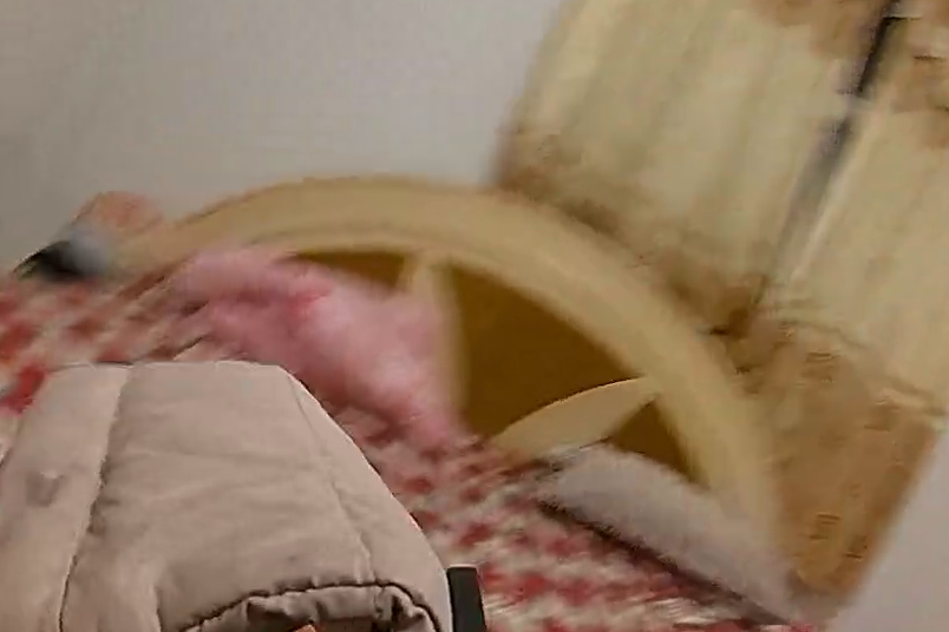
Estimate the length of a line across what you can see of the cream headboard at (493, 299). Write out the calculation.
Actual span ≈ 48.0 cm
Endpoints: (452, 384), (540, 206)
Apparent span = √((540 − 452)² + (384 − 206)²) = 199 px
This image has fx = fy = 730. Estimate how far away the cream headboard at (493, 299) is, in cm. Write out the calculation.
Depth = focal length × actual span / apparent span = 730 × 48.0 / 199 = 176.1 cm
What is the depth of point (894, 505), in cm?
163.8
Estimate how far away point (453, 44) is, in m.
1.723
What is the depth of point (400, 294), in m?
1.736
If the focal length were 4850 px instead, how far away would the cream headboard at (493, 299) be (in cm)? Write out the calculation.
Depth = focal length × actual span / apparent span = 4850 × 48.0 / 199 = 1169.8 cm
